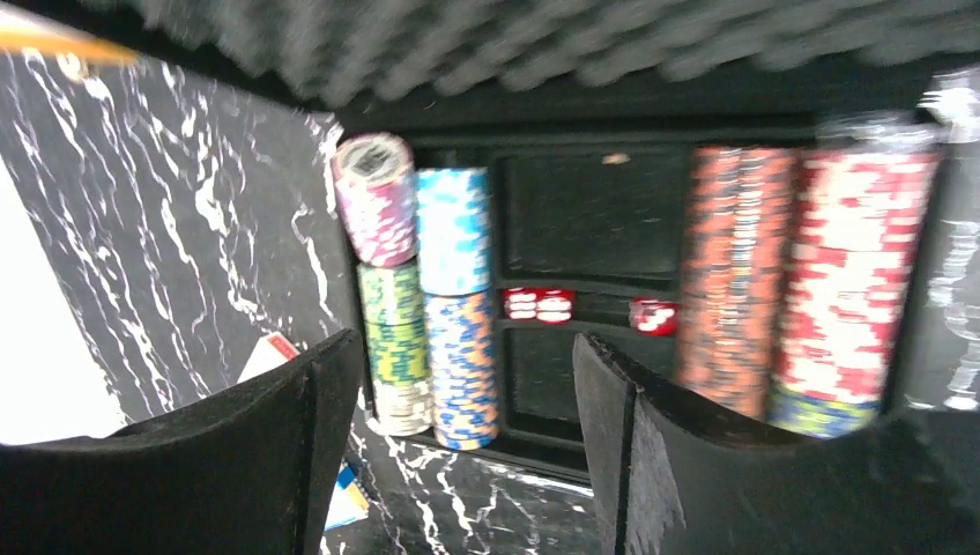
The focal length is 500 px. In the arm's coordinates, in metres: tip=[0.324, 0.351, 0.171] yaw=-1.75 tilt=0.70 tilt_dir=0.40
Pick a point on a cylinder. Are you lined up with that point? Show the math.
Cylinder: pixel (454, 193)
Going straight down, the gripper lands at: (585, 240)
Gap right in the image ≈ -0.061 m
Gap up in the image ≈ 0.027 m
Image right, in the arm's axes = (cos(yaw), sin(yaw)) = (cos(-1.75), sin(-1.75)) = (-0.178, -0.984)
Image up, in the arm's axes = (-sin(yaw), cos(yaw)) = (0.984, -0.178)
Move = gap right × image right + gap up × image up = -0.061 × (-0.178, -0.984) + 0.027 × (0.984, -0.178) = (0.037, 0.055) m
New position = tip + move = (0.324, 0.351) + (0.037, 0.055) = (0.361, 0.406) m
Length of the move = √(0.037² + 0.055²) = 0.066 m
Lined up (within 0.02 m)? 0.066 ≥ 0.02, so no
